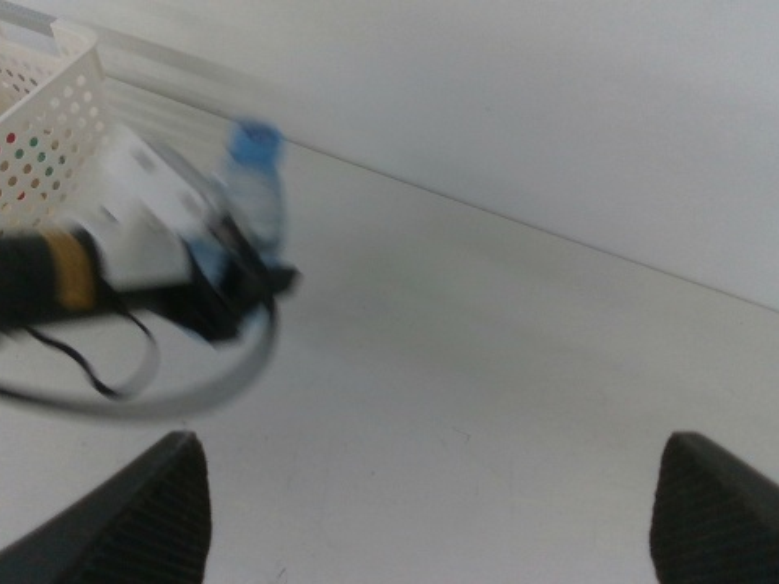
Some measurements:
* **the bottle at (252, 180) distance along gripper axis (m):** 0.35
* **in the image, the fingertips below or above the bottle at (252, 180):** below
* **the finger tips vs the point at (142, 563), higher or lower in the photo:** higher
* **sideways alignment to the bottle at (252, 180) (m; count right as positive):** -0.09
